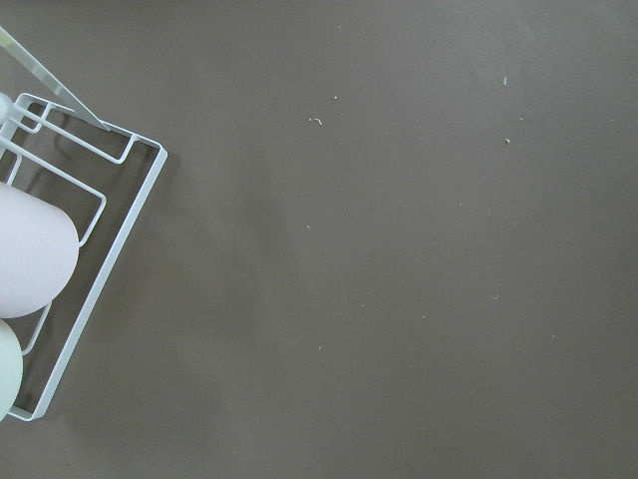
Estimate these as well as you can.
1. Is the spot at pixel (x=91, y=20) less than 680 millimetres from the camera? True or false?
True
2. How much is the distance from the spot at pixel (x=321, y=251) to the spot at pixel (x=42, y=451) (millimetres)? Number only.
256
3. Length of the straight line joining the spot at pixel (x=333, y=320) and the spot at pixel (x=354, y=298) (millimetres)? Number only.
24
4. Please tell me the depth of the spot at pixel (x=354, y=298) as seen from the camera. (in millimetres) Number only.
365
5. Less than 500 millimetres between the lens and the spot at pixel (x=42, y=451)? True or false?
True
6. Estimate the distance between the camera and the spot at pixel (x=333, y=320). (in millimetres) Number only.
362
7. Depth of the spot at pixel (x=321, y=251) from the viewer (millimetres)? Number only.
372
